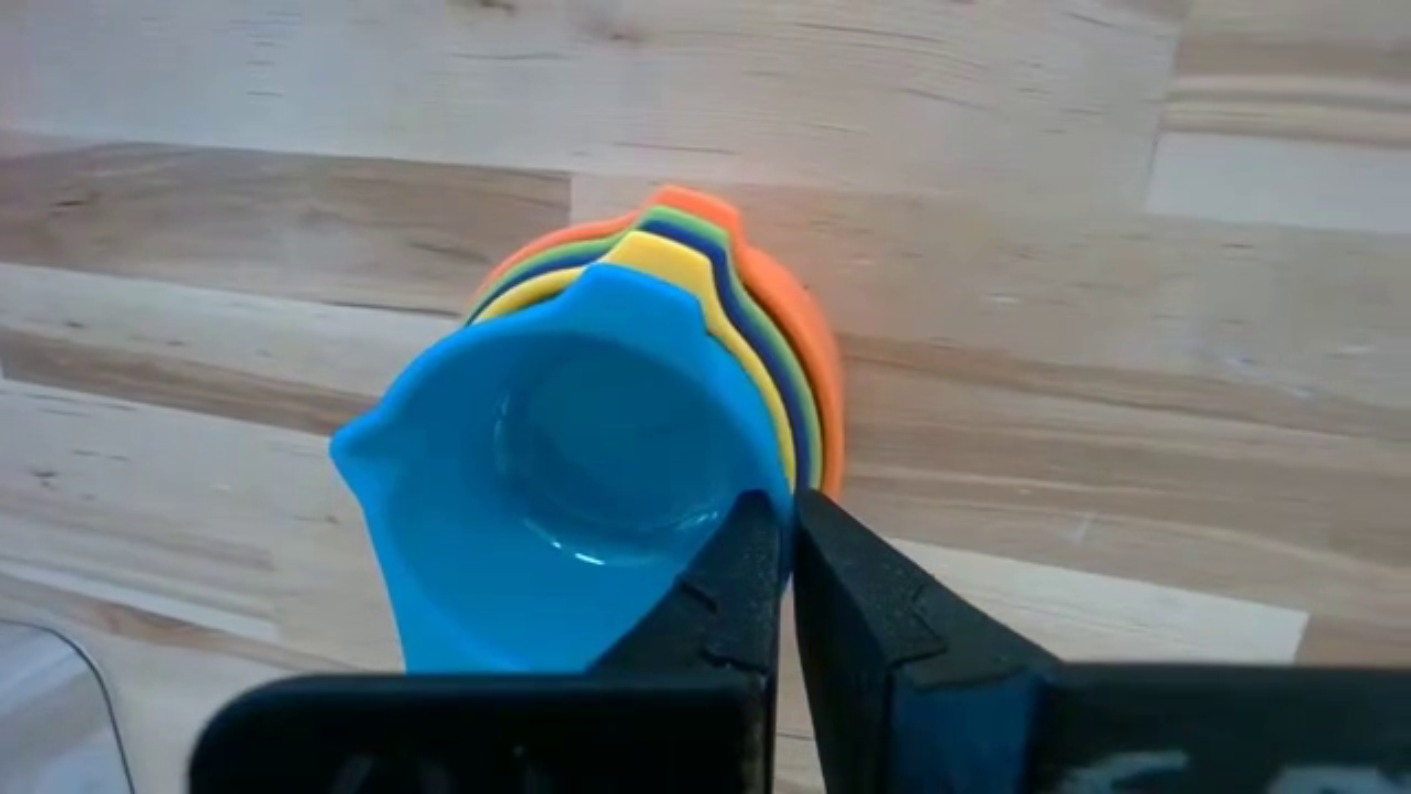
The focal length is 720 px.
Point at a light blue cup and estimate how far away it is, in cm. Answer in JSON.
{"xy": [552, 459], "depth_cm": 13.6}
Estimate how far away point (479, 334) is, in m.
0.10
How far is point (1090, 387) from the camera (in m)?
0.17
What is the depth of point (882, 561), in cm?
8.0
